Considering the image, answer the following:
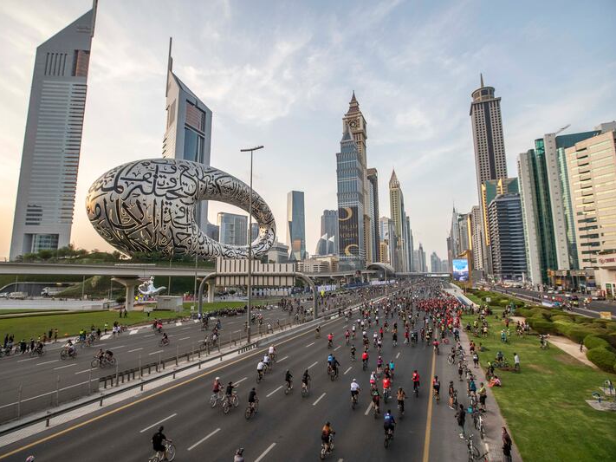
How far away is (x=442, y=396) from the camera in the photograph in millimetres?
16107

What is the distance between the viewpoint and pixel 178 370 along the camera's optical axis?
19.4 metres

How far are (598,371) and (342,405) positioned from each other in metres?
17.1

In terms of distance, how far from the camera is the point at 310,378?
61.6ft

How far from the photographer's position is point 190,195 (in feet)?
175

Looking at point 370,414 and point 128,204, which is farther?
point 128,204

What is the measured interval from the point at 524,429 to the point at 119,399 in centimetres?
1786

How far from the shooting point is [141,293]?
57950 mm

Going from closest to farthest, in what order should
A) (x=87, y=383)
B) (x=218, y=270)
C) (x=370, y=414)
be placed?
1. (x=370, y=414)
2. (x=87, y=383)
3. (x=218, y=270)

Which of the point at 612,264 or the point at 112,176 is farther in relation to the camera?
the point at 612,264

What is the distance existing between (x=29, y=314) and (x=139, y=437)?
42.2m

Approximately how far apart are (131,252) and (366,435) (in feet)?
184

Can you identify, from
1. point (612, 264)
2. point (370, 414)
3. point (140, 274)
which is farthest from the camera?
point (612, 264)

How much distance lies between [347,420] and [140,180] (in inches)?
1863

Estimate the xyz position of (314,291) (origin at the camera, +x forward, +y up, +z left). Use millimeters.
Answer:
(41083, -7908, -714)

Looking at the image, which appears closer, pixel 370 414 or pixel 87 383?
pixel 370 414

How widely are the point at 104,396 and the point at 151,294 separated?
48.0m

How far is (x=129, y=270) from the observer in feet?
167

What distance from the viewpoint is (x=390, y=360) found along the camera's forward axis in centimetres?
2317

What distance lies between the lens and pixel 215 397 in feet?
47.4

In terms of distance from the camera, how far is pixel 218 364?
2172cm

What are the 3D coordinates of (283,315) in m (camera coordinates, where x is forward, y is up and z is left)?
(50.93, -13.59, 3.99)

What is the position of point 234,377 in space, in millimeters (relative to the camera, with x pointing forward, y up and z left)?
(18790, -8755, 4422)
